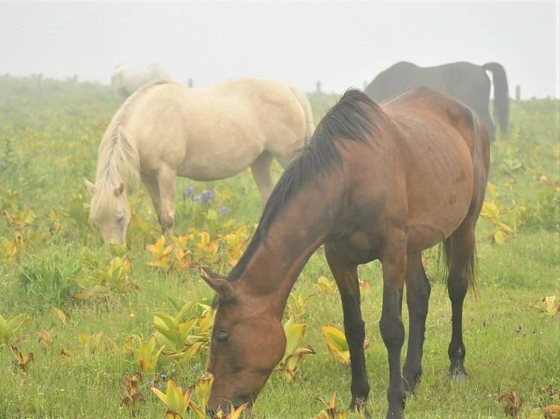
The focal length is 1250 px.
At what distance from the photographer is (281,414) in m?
6.99

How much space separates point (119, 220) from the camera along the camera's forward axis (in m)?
13.5

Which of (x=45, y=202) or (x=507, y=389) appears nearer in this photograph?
(x=507, y=389)

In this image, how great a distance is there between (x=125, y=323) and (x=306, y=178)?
11.2 ft

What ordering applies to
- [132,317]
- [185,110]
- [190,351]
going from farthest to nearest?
[185,110] → [132,317] → [190,351]

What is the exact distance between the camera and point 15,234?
13047 millimetres

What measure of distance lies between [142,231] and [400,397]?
7558mm

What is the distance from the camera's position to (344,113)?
698 cm

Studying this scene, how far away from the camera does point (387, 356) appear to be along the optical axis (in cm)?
895

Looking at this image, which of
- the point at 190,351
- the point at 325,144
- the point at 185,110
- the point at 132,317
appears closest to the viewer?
the point at 325,144

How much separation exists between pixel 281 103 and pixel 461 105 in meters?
8.45

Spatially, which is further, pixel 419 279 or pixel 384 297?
pixel 419 279

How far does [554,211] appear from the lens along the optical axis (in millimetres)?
15211

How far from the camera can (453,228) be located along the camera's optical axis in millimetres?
8148

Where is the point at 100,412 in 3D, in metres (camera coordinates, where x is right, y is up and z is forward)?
(-1.00, -1.13, 6.93)

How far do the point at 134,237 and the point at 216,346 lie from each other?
7.80 meters

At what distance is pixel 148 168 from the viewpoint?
15.1 m

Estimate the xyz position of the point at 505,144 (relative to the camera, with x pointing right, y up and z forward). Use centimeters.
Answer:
(501, 145, 2783)

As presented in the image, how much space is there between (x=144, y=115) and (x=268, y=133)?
9.31 ft

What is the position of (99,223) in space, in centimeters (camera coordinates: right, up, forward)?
(-195, -15, 1354)

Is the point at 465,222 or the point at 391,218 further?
the point at 465,222

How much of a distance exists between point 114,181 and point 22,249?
1.82 m

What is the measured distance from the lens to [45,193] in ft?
60.1
